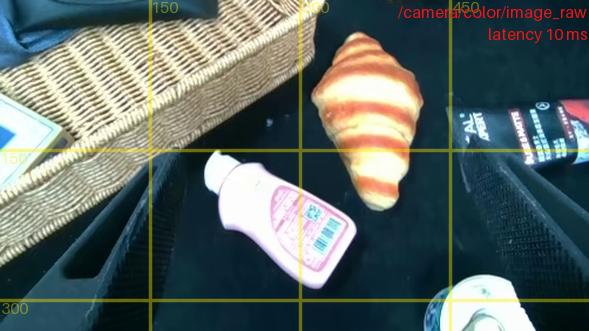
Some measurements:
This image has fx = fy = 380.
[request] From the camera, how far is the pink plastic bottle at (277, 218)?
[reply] 0.250 metres.
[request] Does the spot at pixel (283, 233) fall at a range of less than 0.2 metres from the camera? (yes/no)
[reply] No.
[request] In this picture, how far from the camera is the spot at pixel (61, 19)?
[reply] 0.305 metres.
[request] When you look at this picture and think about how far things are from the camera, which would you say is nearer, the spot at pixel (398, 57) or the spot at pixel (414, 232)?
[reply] The spot at pixel (414, 232).
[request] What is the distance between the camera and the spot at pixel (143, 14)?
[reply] 0.320 metres.
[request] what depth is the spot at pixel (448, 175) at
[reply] 0.302 metres.
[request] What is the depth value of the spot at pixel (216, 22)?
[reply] 0.340 metres.
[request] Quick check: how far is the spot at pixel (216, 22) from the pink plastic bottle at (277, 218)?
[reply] 0.196 metres.
